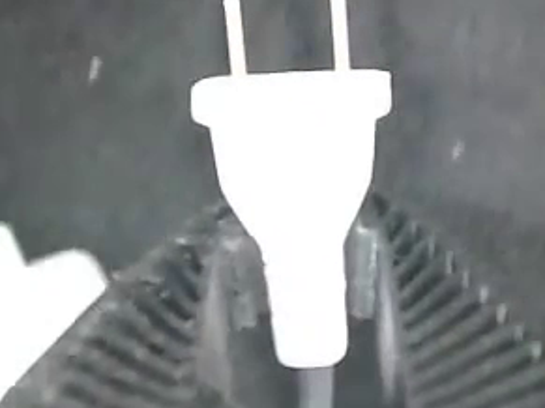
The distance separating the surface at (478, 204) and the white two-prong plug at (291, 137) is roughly 3.3 centimetres.
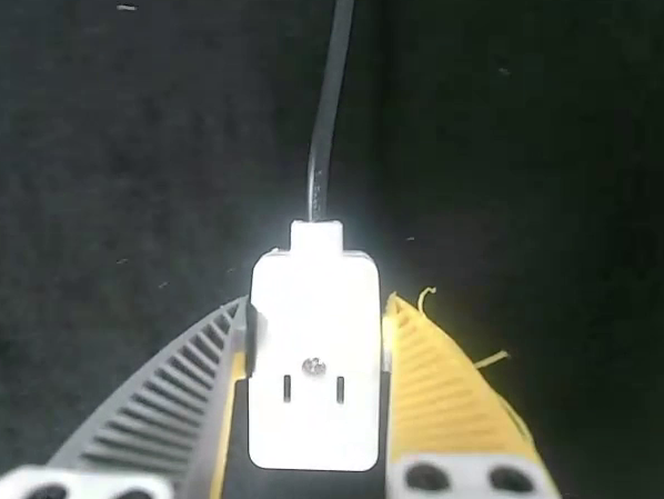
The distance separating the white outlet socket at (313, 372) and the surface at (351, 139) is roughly 6.8 centimetres.
